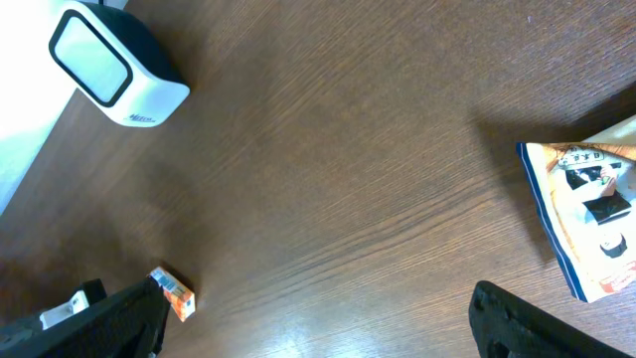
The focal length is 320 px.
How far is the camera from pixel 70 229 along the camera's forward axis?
58.9cm

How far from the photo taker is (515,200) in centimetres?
27.7

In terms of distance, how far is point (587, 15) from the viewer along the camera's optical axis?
0.754 feet

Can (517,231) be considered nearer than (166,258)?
Yes

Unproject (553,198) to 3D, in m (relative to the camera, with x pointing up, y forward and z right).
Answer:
(-0.014, 0.220, 0.164)

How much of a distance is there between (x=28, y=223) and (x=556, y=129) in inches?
34.73

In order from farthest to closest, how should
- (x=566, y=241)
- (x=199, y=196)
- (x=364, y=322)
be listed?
(x=199, y=196)
(x=364, y=322)
(x=566, y=241)

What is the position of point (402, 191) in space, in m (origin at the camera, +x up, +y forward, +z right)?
(-0.013, 0.316, 0.086)

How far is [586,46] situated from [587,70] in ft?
0.06

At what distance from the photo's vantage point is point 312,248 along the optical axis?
0.38 m

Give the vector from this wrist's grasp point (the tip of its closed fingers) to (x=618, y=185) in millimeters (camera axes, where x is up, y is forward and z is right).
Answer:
(30, 113, 197)

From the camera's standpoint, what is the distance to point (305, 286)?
0.39 m

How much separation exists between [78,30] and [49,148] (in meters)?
0.33

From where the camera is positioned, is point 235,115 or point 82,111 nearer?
point 235,115

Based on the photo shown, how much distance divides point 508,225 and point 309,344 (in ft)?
0.92

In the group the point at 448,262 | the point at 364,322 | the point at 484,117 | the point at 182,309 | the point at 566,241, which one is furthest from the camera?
the point at 182,309

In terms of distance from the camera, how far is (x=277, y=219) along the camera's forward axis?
15.23 inches

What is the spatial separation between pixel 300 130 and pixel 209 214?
18.2cm

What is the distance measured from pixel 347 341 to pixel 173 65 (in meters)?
0.40

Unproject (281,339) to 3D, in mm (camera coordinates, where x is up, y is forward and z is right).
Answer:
(-217, 433, -45)

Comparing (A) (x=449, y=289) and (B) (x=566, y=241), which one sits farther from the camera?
(A) (x=449, y=289)

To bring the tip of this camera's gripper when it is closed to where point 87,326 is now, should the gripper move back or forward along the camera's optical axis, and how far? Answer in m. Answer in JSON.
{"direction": "back", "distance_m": 0.030}

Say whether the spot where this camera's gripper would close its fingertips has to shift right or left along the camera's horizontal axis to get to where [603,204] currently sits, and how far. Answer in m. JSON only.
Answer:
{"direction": "right", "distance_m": 0.190}

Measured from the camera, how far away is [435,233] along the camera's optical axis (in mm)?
313

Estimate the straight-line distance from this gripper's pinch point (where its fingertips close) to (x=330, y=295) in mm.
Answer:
306

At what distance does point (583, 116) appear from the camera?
9.62 inches

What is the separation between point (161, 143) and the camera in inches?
17.22
